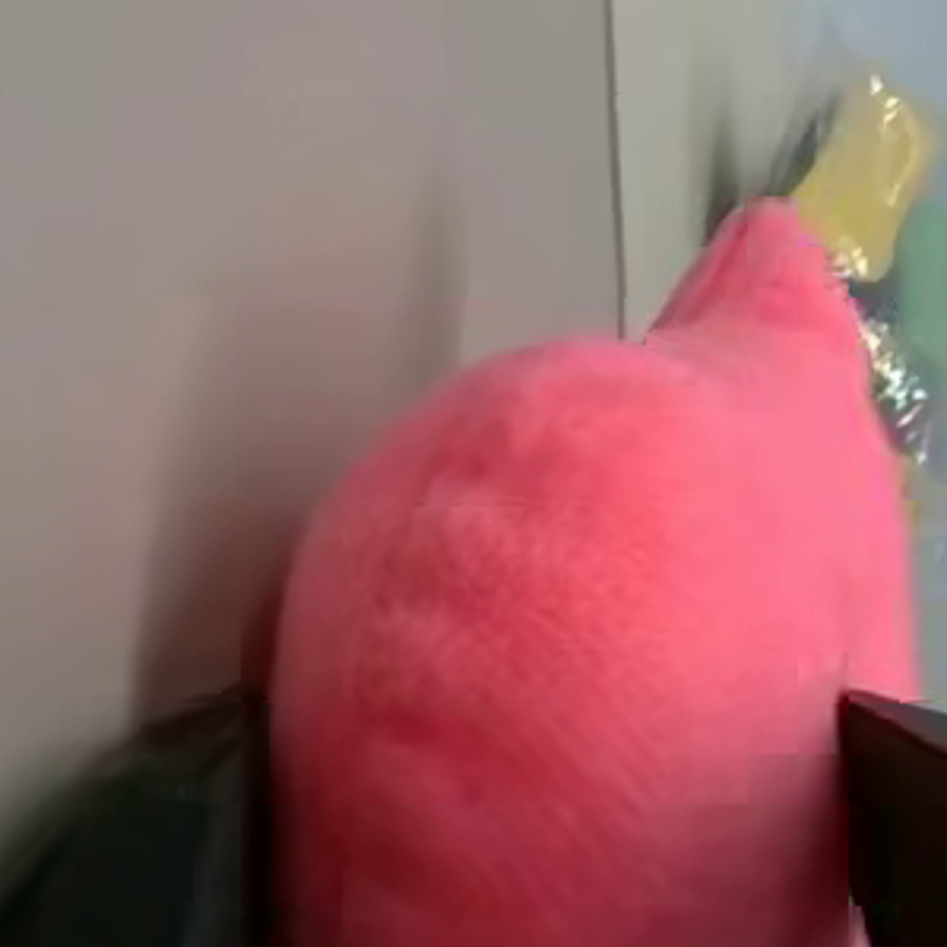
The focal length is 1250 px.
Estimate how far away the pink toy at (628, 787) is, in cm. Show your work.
Real span ≈ 3.9 cm
Endpoints: (280, 787), (837, 787)
Span in pixels = 837 - 280 = 557 px
Distance = focal length * real span / span in pixels = 1250 * 3.9 / 557 = 8.8 cm
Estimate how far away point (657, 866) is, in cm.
8.0
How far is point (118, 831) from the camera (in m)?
0.074
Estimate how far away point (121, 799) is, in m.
0.076
